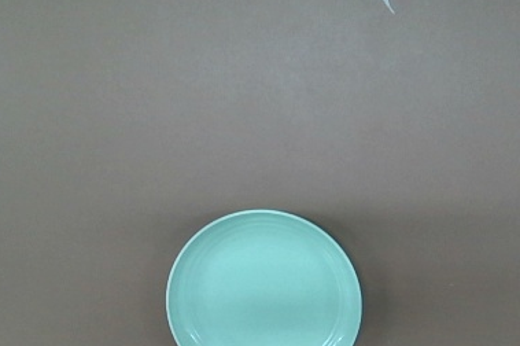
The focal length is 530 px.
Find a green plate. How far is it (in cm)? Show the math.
Pixel: (265, 289)
Edge pixels: (166, 303), (361, 303)
Apparent span = 361 - 166 = 195 px
Real span ≈ 19.6 cm
Depth = focal length × real span / apparent span = 530 × 19.6 / 195 = 53.3 cm
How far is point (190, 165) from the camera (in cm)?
53.1
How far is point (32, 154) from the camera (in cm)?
53.8
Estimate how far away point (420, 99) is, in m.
0.50
